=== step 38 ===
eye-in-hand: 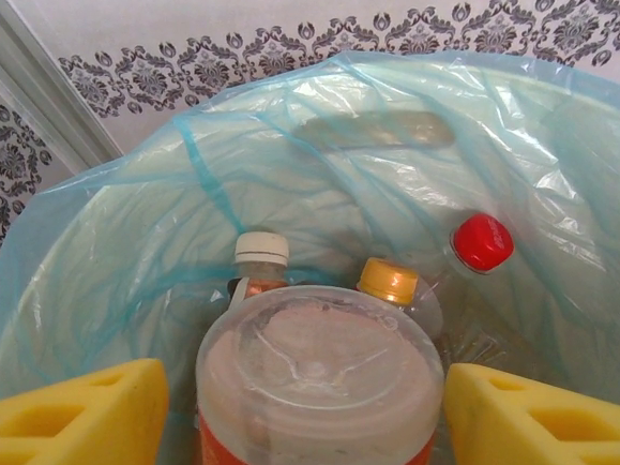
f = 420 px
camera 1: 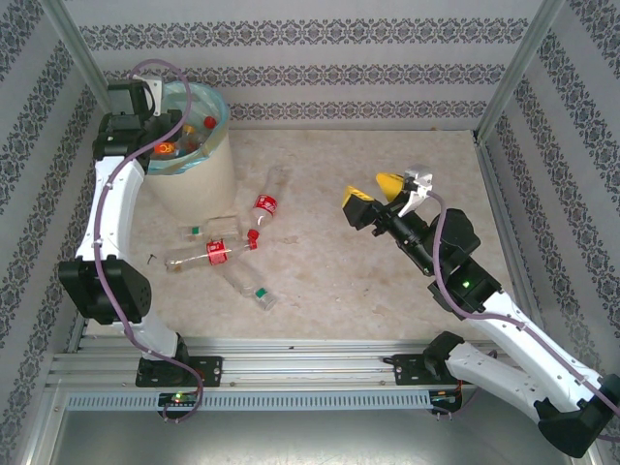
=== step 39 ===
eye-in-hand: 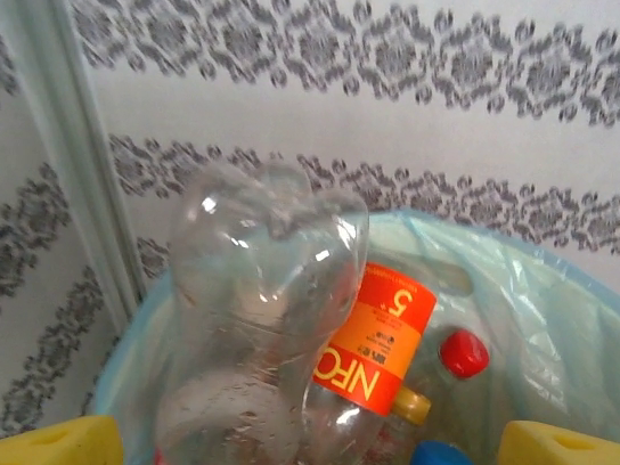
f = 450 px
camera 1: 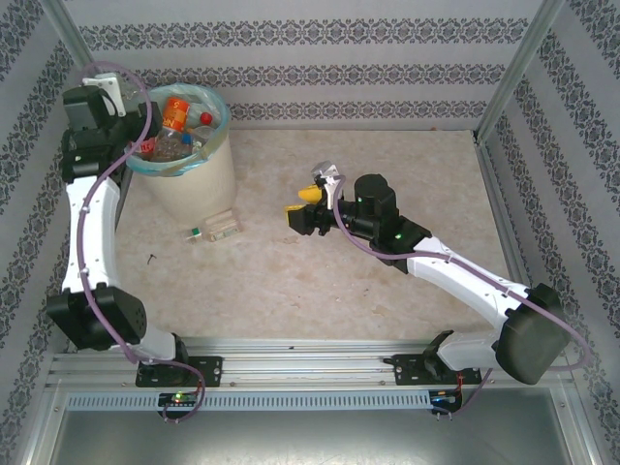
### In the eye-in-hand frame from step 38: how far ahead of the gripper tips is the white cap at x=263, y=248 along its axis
about 143 millimetres

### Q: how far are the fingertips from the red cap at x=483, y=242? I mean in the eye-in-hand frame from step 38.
about 168 millimetres

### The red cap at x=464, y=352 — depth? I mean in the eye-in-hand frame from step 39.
about 297 millimetres

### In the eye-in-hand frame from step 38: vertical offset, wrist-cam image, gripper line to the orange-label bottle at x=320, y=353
up by 8 millimetres

